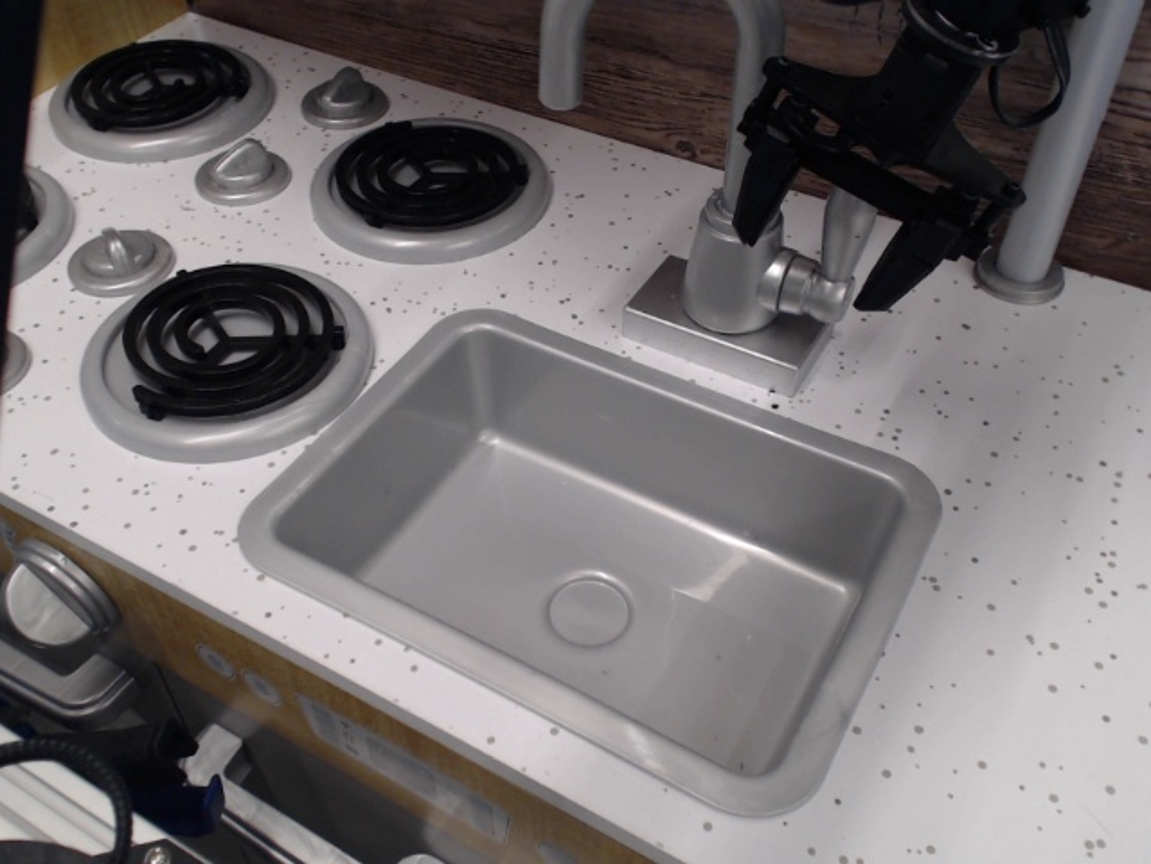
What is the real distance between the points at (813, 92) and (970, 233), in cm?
7.6
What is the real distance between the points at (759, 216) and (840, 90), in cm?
5.4
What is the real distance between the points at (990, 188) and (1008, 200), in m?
0.008
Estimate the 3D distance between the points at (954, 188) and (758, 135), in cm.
7.3
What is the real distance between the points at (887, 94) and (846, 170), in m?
0.036
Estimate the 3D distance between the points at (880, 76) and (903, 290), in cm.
8.3
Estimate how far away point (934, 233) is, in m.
0.390
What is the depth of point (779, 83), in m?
0.387
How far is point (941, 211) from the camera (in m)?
0.389
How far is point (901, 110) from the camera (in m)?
0.370
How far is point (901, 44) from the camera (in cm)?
35.6
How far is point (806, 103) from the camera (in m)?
0.401
